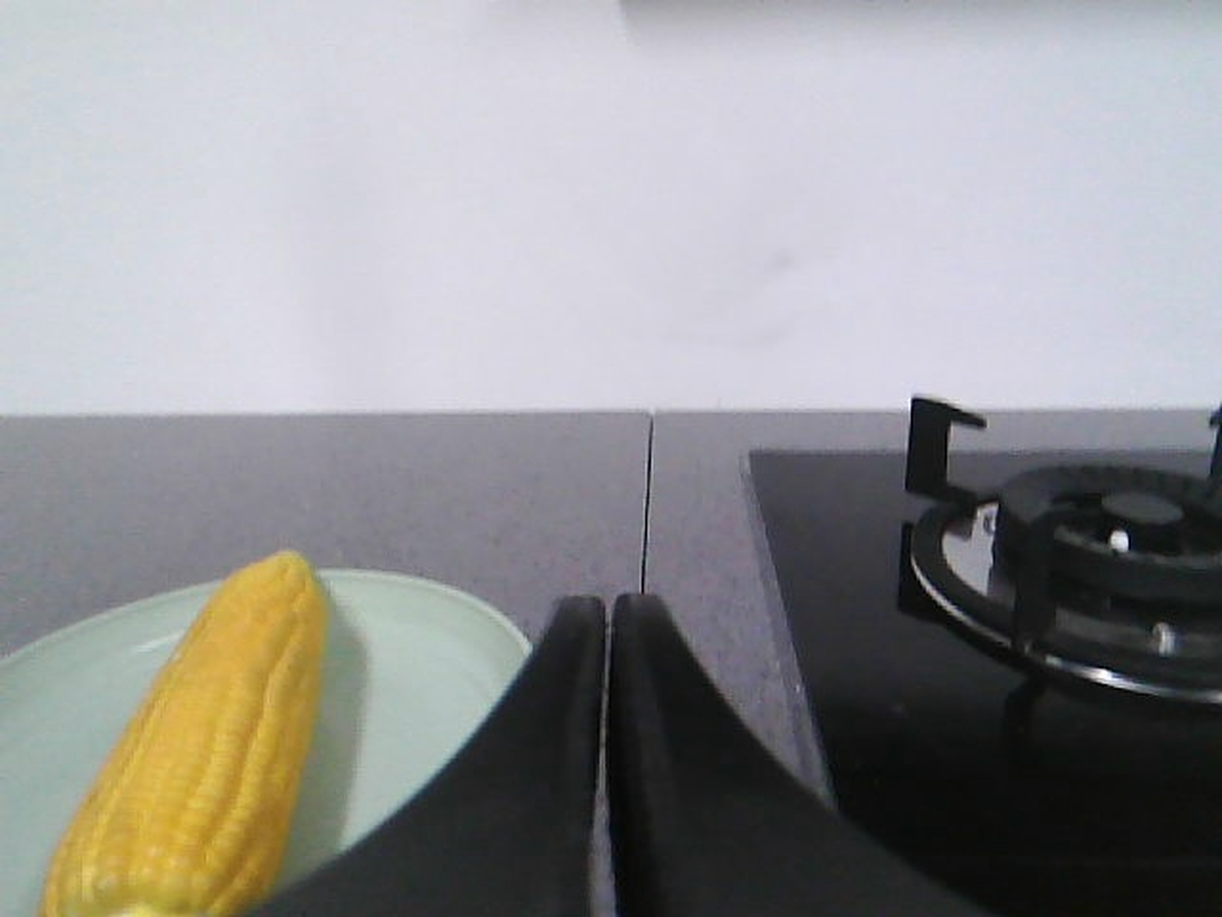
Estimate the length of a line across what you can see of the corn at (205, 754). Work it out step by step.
Actual size ≈ 5.3 cm
Opposite edges: (136, 716), (295, 804)
Size in the image = √((295 − 136)² + (804 − 716)²) = 182 px
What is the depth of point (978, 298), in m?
0.628
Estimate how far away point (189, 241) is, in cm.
64.2
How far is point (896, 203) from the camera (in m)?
0.614
